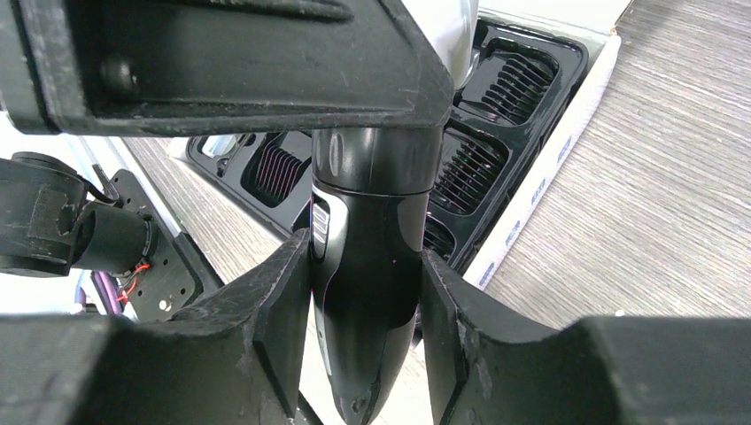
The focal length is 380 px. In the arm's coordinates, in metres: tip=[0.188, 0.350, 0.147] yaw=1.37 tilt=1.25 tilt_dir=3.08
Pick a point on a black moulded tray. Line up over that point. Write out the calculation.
Black moulded tray: pixel (512, 101)
Where the gripper would land: (369, 256)
Error right in the image ≈ 0.058 m
Error up in the image ≈ 0.109 m
Image right, in the arm's axes = (cos(yaw), sin(yaw)) = (cos(1.37), sin(1.37)) = (0.199, 0.980)
Image up, in the arm's axes = (-sin(yaw), cos(yaw)) = (-0.980, 0.199)
Move = error right × image right + error up × image up = 0.058 × (0.199, 0.980) + 0.109 × (-0.980, 0.199) = (-0.095, 0.079) m
New position = tip + move = (0.188, 0.350) + (-0.095, 0.079) = (0.093, 0.429) m
Length of the move = √((-0.095)² + 0.079²) = 0.124 m
Lined up before moving (within 0.02 m)? 0.124 ≥ 0.02, so no
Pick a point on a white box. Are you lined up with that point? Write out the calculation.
White box: pixel (577, 19)
Where the gripper would land: (369, 256)
Error right in the image ≈ 0.100 m
Error up in the image ≈ 0.145 m
Image right, in the arm's axes = (cos(yaw), sin(yaw)) = (cos(1.37), sin(1.37)) = (0.199, 0.980)
Image up, in the arm's axes = (-sin(yaw), cos(yaw)) = (-0.980, 0.199)
Move = error right × image right + error up × image up = 0.100 × (0.199, 0.980) + 0.145 × (-0.980, 0.199) = (-0.122, 0.127) m
New position = tip + move = (0.188, 0.350) + (-0.122, 0.127) = (0.066, 0.477) m
Length of the move = √((-0.122)² + 0.127²) = 0.176 m
Lined up (within 0.02 m)? 0.176 ≥ 0.02, so no
